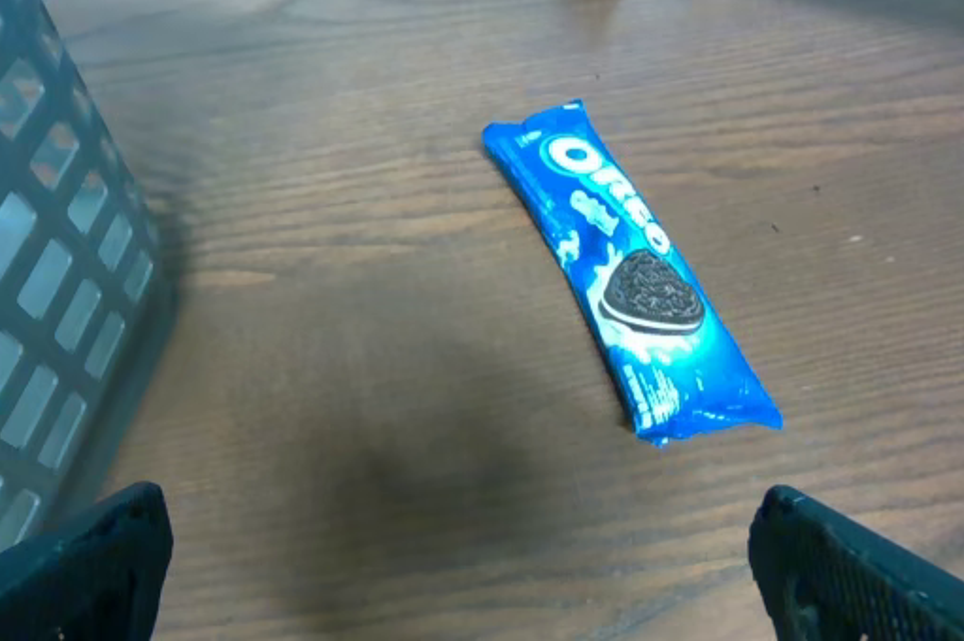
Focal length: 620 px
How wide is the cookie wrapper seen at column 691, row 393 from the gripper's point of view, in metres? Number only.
0.048
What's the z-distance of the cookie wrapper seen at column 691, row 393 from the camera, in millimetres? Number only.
241
